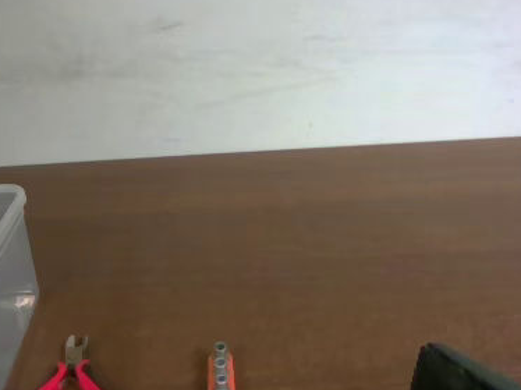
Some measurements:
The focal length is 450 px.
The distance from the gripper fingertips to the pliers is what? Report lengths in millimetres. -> The pliers is 238 mm away.
